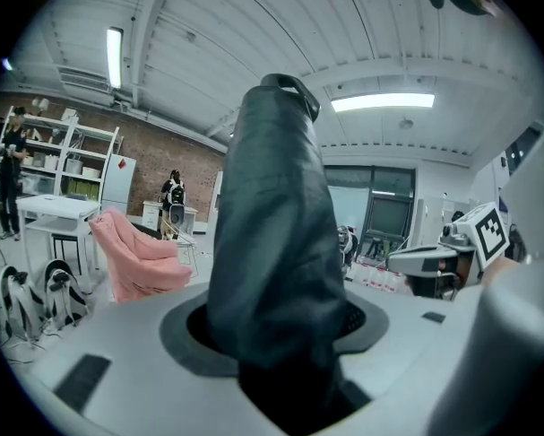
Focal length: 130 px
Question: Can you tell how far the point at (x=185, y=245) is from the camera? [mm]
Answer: 1488

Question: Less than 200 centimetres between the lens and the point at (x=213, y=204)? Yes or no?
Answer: no

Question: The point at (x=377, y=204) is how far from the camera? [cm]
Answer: 243.6

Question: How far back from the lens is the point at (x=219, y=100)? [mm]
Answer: 1877

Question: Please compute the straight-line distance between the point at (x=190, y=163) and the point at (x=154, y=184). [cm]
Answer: 101.5

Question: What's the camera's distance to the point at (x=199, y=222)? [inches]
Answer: 137.6

